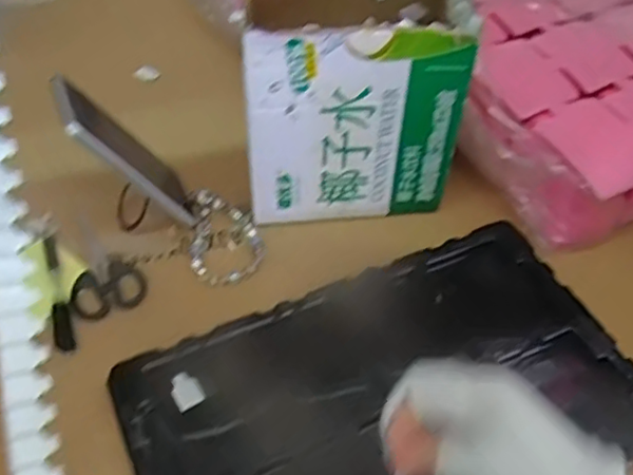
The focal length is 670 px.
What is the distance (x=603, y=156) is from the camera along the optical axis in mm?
594

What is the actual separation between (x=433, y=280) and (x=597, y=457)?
230 mm

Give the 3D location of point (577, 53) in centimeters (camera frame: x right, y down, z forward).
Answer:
(25.5, -18.0, 65.2)

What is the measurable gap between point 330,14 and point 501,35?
0.190 m

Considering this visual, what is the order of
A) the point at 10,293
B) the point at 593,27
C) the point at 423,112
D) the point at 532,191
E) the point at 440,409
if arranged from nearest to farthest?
the point at 440,409, the point at 10,293, the point at 423,112, the point at 532,191, the point at 593,27

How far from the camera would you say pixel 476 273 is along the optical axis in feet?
1.857

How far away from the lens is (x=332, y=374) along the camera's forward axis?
1.733 feet

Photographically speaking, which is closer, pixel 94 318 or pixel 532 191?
pixel 94 318

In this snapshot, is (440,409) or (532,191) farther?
(532,191)

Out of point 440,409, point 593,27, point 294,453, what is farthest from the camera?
point 593,27

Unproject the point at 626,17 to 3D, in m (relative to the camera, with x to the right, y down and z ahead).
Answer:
(0.328, -0.233, 0.708)

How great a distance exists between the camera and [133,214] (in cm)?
63.6

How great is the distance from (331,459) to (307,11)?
1.276ft

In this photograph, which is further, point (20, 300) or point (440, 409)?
point (20, 300)

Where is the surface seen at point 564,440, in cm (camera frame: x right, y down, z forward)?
(13.2, 10.8, 35.6)

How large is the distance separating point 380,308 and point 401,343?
0.033 metres

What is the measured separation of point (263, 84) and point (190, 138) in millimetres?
253

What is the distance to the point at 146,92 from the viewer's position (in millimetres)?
774

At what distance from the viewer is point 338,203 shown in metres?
0.626

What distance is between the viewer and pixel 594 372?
51.4cm

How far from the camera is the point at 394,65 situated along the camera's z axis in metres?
0.519

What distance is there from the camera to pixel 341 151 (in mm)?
581

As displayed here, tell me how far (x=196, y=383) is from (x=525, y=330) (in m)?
0.267
